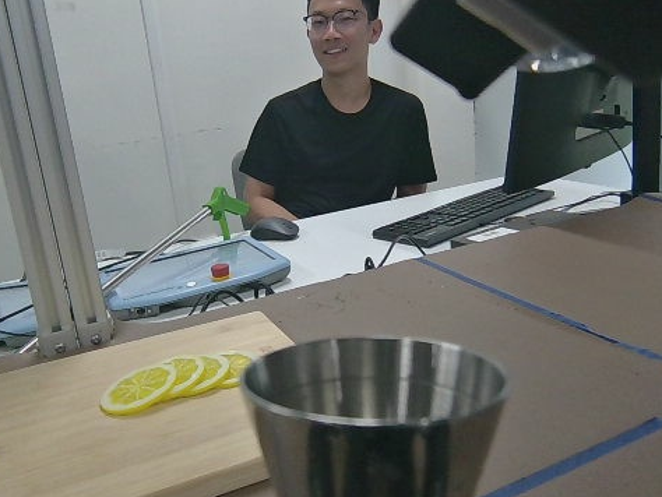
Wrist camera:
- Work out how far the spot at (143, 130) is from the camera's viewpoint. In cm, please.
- Around 248.9 cm
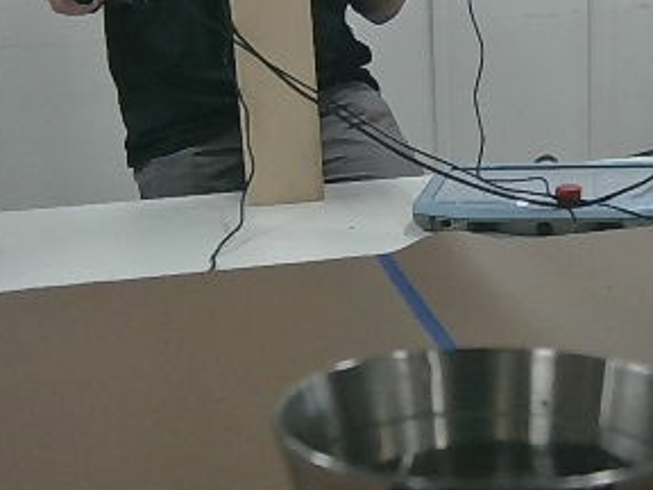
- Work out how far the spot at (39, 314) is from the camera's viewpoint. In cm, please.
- Around 66.1 cm
